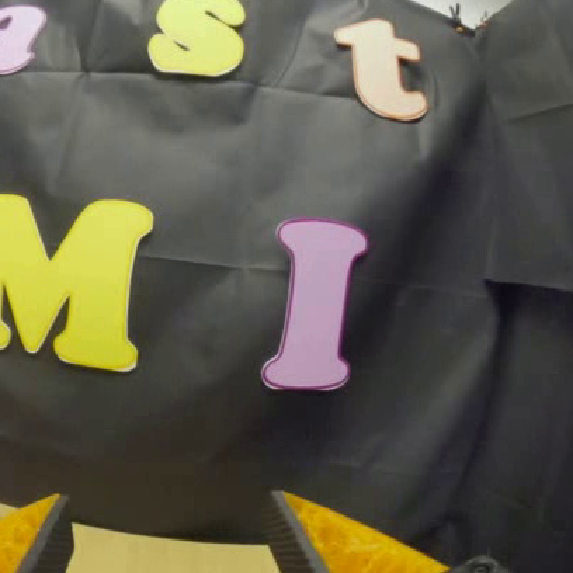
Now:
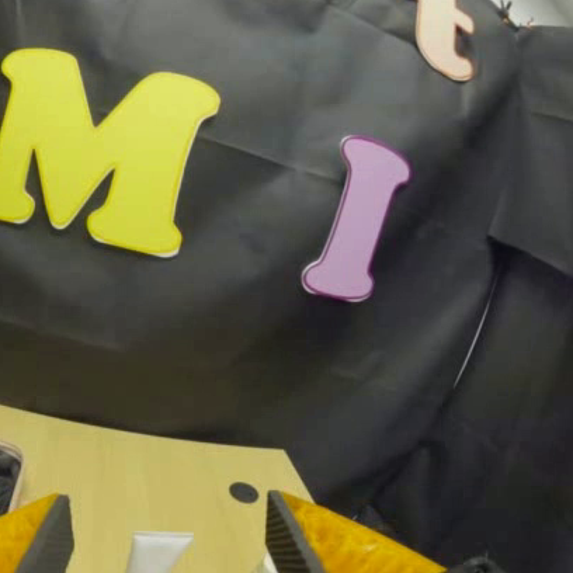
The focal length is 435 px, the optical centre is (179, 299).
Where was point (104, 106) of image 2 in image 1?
[54, 239]
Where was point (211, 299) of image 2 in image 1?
[175, 406]
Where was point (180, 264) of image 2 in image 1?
[140, 376]
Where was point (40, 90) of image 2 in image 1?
[2, 232]
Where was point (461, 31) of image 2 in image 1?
[406, 62]
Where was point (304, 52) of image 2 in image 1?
[236, 145]
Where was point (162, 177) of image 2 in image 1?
[111, 299]
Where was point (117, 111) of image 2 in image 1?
[65, 243]
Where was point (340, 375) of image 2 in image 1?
[336, 466]
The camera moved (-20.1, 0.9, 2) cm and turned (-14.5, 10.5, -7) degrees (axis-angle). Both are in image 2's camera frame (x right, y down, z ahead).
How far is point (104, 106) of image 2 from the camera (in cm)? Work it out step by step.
In image 1: (54, 239)
Lens distortion: too large to triangulate
Depth: about 61.4 cm
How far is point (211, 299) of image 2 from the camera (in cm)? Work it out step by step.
In image 1: (175, 406)
Lens distortion: too large to triangulate
Depth: about 69.3 cm
